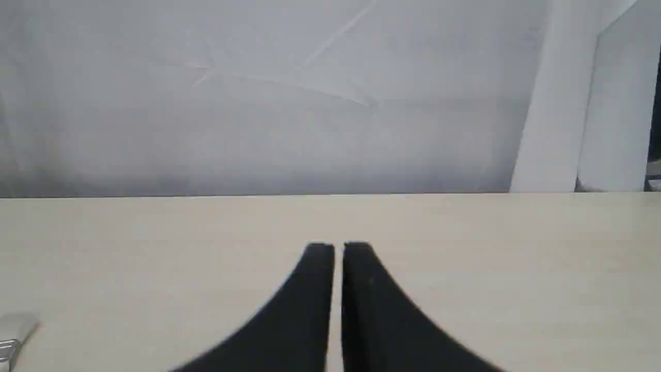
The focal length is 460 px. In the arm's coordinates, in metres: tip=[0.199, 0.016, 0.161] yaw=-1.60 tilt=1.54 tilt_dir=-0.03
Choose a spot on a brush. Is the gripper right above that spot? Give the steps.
Brush: at (12, 336)
Where the gripper would land: below the image
Error right in the image ≈ -0.286 m
Error up in the image ≈ 0.219 m
Image right, in the arm's axes = (cos(yaw), sin(yaw)) = (cos(-1.60), sin(-1.60)) = (-0.029, -1.000)
Image up, in the arm's axes = (-sin(yaw), cos(yaw)) = (1.000, -0.029)
Move = error right × image right + error up × image up = -0.286 × (-0.029, -1.000) + 0.219 × (1.000, -0.029) = (0.227, 0.280) m
Goal = tip + move = (0.199, 0.016) + (0.227, 0.280) = (0.426, 0.296) m
Distance to move = √(0.227² + 0.280²) = 0.360 m
Lined up (within 0.02 m)? 0.360 ≥ 0.02, so no
